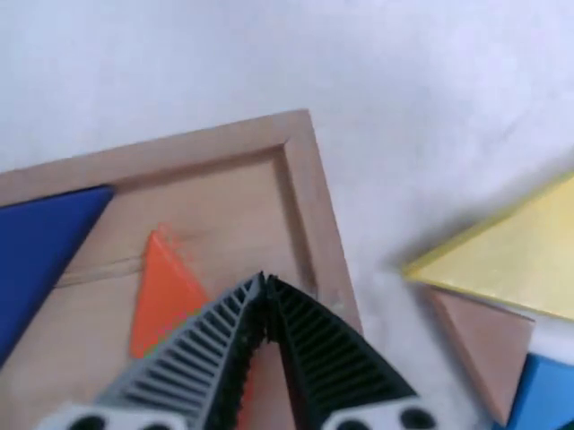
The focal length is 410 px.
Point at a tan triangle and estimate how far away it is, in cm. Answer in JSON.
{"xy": [484, 344], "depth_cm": 12.8}
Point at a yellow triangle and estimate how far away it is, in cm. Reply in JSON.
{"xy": [516, 255], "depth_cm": 12.6}
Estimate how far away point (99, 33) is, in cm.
11.6
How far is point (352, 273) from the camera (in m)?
0.129
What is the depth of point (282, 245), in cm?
12.6
